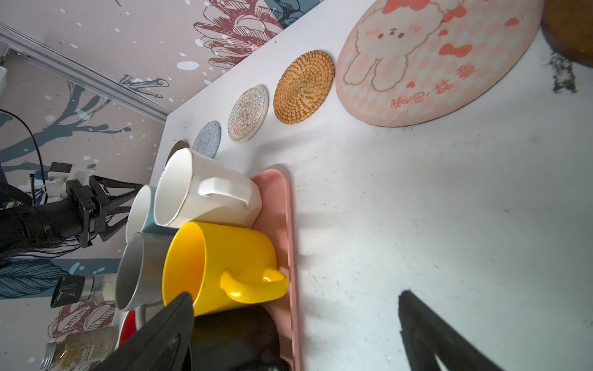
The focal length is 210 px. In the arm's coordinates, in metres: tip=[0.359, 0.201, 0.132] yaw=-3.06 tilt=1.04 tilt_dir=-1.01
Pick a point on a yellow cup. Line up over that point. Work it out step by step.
Yellow cup: at (221, 259)
Going straight down, the gripper lands at: (376, 289)
Gap right in the picture ≈ -0.106 m
Gap up in the picture ≈ 0.024 m
Picture right, in the arm's axes = (cos(yaw), sin(yaw)) = (cos(-3.06), sin(-3.06)) = (-0.997, -0.082)
Picture up, in the arm's axes = (-sin(yaw), cos(yaw)) = (0.082, -0.997)
Move = gap right × picture right + gap up × picture up = -0.106 × (-0.997, -0.082) + 0.024 × (0.082, -0.997) = (0.108, -0.015) m
Target = tip + move = (0.359, 0.201) + (0.108, -0.015) = (0.467, 0.186) m
Distance to move = √(0.108² + (-0.015)²) = 0.109 m
Already lined up (within 0.02 m)? 0.109 ≥ 0.02, so no
